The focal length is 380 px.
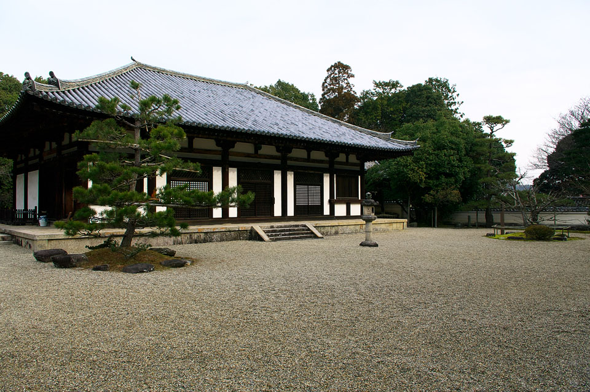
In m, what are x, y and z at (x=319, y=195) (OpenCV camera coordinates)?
(0.99, -0.04, 15.15)

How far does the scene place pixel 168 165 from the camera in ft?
22.2

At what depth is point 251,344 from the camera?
319cm

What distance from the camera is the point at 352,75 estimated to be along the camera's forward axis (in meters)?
37.5

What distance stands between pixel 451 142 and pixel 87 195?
62.7 ft

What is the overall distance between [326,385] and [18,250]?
9.71m

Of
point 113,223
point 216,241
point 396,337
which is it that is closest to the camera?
point 396,337

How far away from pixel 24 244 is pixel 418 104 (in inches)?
1229

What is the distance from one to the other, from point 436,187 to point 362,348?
19325 millimetres

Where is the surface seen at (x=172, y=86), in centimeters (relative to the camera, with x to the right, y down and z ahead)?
(-477, -424, 1480)

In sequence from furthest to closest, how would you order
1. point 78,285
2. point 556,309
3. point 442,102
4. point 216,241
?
point 442,102 → point 216,241 → point 78,285 → point 556,309

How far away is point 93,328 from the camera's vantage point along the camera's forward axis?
3576 millimetres

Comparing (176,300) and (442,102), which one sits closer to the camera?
(176,300)

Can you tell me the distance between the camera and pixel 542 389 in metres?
2.46

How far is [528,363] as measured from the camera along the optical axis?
283 cm

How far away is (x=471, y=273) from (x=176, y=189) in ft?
17.9

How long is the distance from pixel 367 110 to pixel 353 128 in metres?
19.4

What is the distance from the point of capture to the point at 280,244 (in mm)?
10789

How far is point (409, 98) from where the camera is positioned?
34.7 metres

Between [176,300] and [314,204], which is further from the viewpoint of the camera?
[314,204]

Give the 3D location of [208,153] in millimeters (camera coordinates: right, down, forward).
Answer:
(-2789, -1360, 12289)

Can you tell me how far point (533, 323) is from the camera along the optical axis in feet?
12.3

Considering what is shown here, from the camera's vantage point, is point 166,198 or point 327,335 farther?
point 166,198
